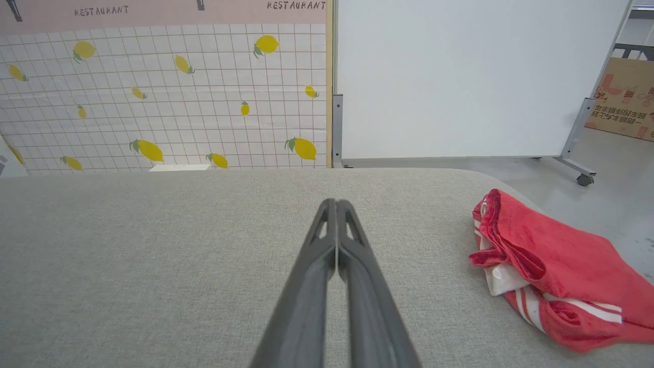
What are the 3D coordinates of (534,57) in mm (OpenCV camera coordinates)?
(835, -509, 989)

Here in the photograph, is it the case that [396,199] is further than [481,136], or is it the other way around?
[481,136]

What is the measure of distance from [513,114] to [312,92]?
90.5cm

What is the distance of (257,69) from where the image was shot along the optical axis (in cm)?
81.5

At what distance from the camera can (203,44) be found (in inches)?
30.34

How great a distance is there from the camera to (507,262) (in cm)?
23.7

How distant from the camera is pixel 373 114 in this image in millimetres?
1073

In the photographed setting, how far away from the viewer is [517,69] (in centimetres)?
100.9

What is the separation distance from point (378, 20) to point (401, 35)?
9.9cm

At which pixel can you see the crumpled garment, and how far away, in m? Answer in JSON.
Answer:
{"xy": [551, 271], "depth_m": 0.207}

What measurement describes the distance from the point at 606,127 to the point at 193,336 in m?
2.821

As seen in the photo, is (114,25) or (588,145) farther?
(588,145)

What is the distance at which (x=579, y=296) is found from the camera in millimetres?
197

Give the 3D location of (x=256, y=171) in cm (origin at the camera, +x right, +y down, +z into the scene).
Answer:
(-12.7, -2.1, 45.2)

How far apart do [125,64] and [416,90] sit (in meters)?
1.042

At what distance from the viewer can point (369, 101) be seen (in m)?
1.045

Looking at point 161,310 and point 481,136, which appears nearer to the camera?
point 161,310

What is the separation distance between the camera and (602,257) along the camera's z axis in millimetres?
244
